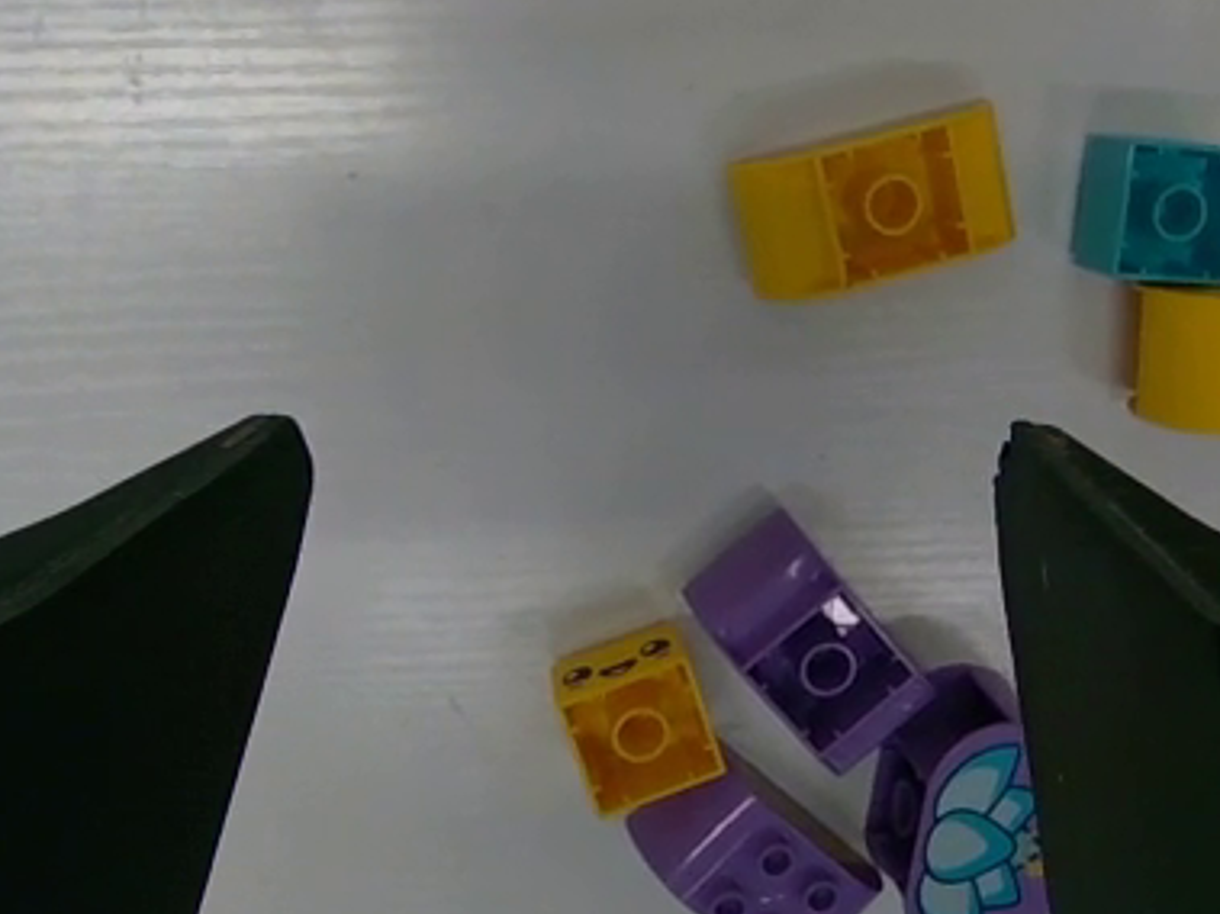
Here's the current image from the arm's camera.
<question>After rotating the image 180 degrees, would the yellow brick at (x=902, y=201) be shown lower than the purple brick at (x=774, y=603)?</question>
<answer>yes</answer>
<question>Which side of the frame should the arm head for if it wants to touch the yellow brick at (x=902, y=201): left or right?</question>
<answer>right</answer>
